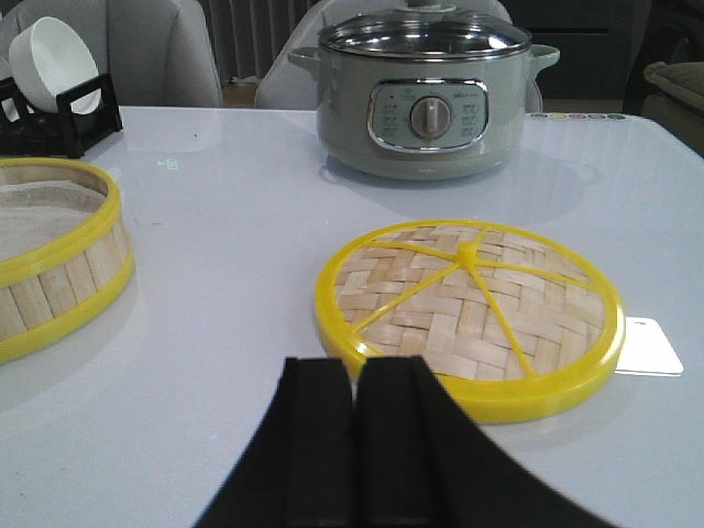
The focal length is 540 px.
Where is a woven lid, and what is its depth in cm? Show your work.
Pixel: (509, 316)
Endpoints: (329, 262), (614, 367)
Size in pixels = sqrt((614 - 329)^2 + (367 - 262)^2) = 304 px
Physical size: about 21.2 cm
Depth = focal length * physical size / size in pixels = 540 * 21.2 / 304 = 37.7 cm
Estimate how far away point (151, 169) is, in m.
0.652
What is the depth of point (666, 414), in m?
0.323
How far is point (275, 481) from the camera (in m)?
0.075
